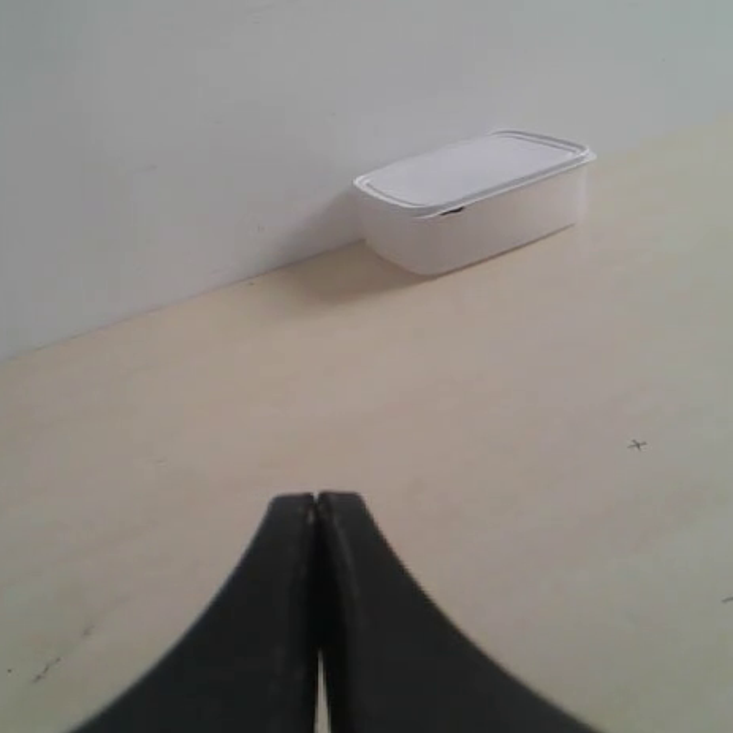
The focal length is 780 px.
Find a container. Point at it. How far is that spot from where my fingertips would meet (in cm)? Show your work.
Where the fingertips would meet: at (318, 550), depth ≈ 12.0 cm
Container: at (442, 211), depth ≈ 61.2 cm
Ahead = object depth - fingertip depth = 61.2 - 12.0 = 49.2 cm
Right of the fingertips ≈ 10.4 cm
Down from the fingertips ≈ -13.6 cm
Straight-line distance = sqrt(ahead^2 + right^2 + down^2) = sqrt(49.2^2 + 10.4^2 + (-13.6)^2) = 52.1 cm
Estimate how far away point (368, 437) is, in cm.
46.7
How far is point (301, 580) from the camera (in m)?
0.090
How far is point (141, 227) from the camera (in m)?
0.658
